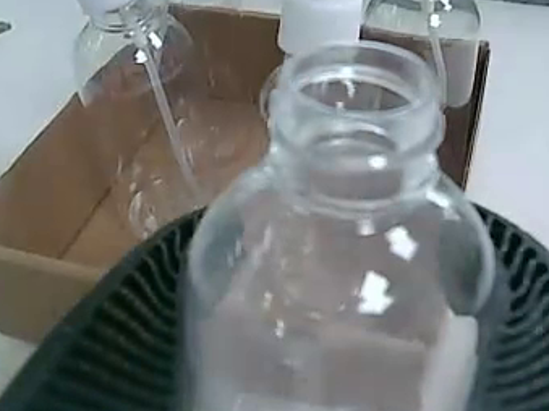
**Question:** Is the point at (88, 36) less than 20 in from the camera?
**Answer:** Yes.

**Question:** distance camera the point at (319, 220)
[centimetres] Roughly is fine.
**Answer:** Estimated at 11 cm.

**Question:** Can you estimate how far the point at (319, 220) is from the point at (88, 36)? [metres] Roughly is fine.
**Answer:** About 0.15 m apart.

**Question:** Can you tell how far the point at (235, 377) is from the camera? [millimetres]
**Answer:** It's about 111 mm away.

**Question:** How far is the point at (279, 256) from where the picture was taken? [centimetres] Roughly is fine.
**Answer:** It's 11 cm away.

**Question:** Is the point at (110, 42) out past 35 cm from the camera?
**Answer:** No.

